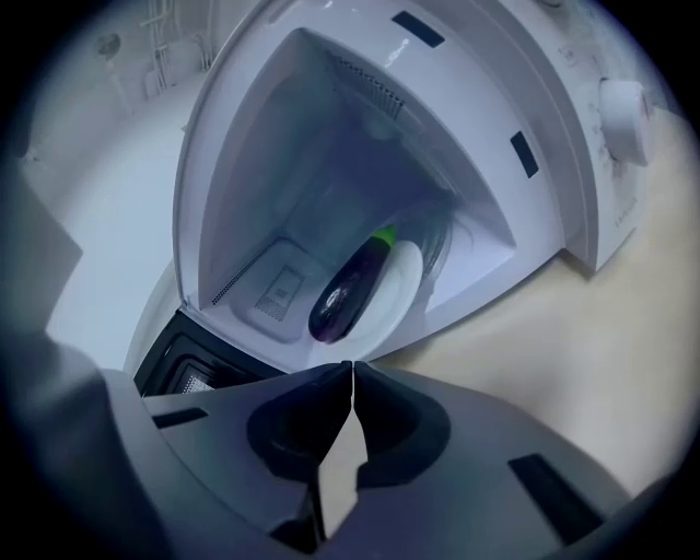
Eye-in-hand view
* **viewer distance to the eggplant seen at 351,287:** 15.9 cm
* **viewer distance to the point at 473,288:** 11.0 cm
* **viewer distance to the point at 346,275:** 16.0 cm
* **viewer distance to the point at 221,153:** 6.9 cm
